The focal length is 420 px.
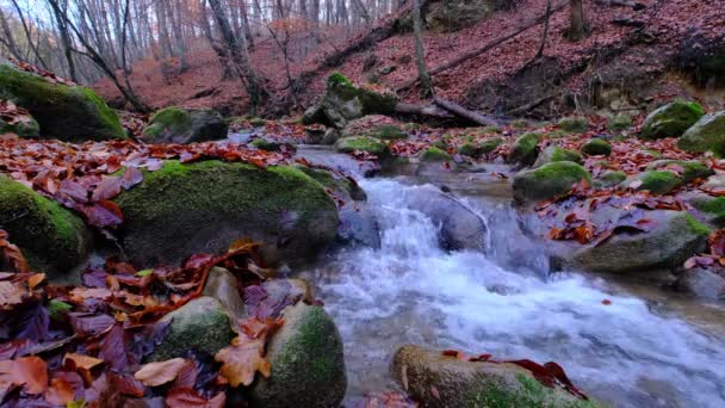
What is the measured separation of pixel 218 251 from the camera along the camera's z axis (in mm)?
3562

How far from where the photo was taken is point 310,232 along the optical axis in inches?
166

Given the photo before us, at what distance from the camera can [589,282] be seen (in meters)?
4.01

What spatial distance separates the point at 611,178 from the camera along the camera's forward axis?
5.71m

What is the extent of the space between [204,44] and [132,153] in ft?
128

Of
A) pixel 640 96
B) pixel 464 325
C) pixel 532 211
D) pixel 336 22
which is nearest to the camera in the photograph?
pixel 464 325

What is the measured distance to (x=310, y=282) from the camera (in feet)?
12.8

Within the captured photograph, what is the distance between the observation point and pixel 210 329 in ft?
6.55

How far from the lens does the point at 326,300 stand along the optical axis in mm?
3699

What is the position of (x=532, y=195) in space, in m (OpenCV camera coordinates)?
(2.28, -0.12, 5.59)

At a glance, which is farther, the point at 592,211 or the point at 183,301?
the point at 592,211

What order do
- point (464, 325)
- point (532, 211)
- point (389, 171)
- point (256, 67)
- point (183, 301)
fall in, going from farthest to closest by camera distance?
point (256, 67) → point (389, 171) → point (532, 211) → point (464, 325) → point (183, 301)

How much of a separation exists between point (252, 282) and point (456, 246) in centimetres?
265

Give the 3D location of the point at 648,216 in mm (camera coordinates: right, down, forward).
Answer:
(2894, 127, 4223)

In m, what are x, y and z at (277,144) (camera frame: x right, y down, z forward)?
(-1.76, -1.22, 8.62)

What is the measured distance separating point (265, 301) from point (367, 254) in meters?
1.92

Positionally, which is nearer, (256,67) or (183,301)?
(183,301)

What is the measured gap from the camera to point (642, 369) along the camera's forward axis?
2.77 m

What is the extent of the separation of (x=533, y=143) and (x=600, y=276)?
175 inches

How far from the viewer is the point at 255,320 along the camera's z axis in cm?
236

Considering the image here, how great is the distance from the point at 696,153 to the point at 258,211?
6986 millimetres

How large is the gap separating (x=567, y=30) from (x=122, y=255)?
15518 mm

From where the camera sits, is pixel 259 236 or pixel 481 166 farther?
pixel 481 166
